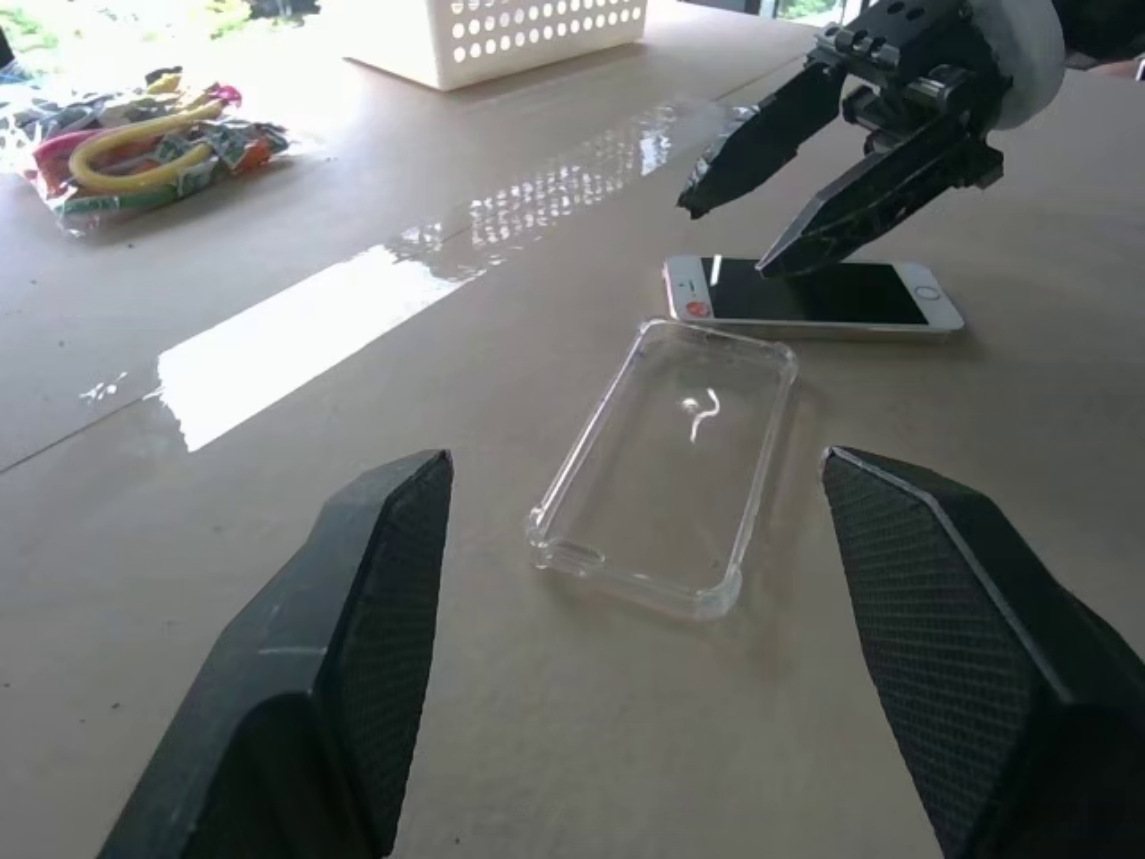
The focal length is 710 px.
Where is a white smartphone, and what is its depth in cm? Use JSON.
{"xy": [814, 296], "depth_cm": 29.1}
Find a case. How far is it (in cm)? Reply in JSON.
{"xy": [671, 466], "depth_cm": 22.5}
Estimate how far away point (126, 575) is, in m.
0.19
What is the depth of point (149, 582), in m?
0.19
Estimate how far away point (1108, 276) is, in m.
0.31
